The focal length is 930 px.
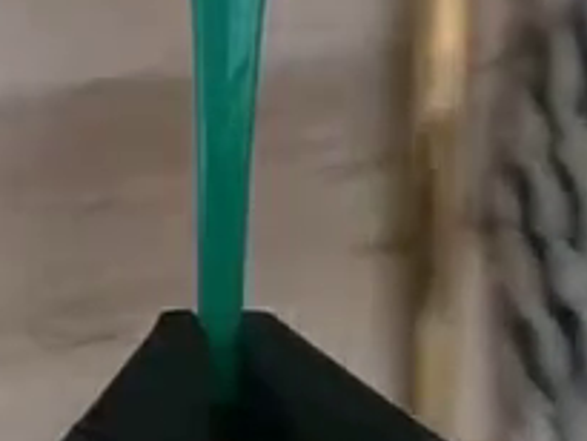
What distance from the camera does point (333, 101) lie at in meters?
0.14

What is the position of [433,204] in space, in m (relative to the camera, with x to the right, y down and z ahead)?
(0.020, -0.003, 0.147)

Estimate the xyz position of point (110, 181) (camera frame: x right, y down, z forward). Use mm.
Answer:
(-28, -6, 137)

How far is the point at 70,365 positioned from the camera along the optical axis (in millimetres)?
140

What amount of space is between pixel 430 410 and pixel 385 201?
3.4cm

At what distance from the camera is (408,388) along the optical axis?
15.1cm

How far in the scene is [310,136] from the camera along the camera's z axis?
5.60 inches

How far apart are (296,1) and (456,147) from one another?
33 millimetres

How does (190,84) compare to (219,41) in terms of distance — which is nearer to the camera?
(219,41)

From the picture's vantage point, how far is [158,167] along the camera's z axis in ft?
0.45

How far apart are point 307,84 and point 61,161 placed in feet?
0.13

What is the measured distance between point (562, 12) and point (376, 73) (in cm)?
2.9

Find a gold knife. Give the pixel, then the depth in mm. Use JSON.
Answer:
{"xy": [436, 7], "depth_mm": 143}

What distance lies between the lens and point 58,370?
14.0 cm

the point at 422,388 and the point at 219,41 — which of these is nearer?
the point at 219,41

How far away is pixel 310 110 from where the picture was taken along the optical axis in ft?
0.46

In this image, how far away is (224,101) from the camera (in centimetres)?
10.2
